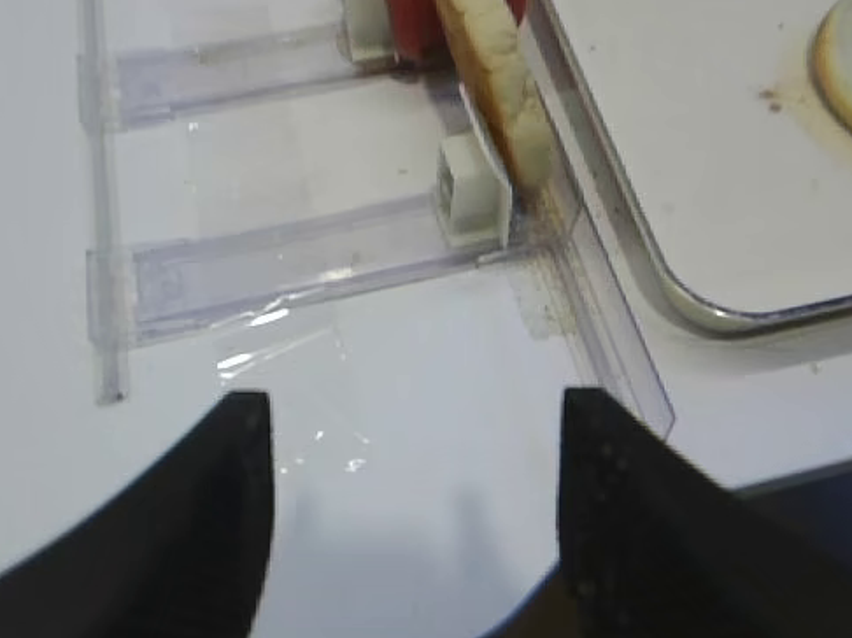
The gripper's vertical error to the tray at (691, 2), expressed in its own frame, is 0.032 m up.
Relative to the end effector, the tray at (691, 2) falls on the right.
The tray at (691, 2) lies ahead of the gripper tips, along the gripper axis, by 0.300 m.
